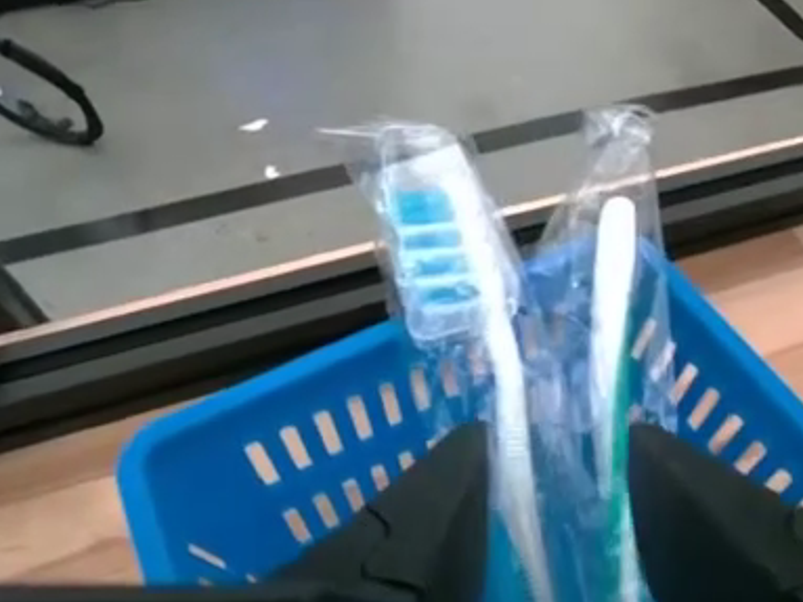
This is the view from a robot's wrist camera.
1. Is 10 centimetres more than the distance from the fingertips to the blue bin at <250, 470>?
Yes
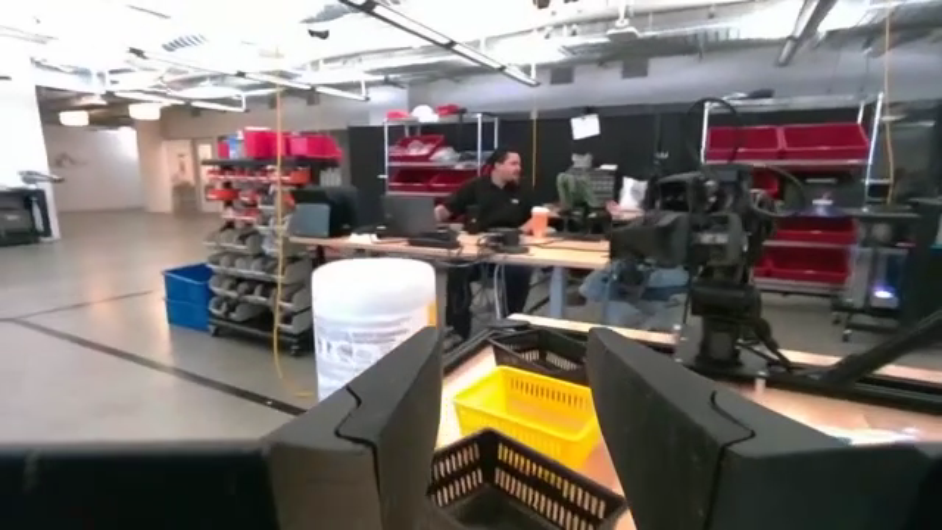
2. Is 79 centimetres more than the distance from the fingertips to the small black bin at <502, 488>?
Yes
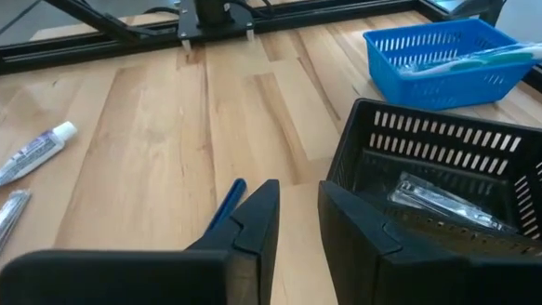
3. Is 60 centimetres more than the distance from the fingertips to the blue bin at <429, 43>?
Yes
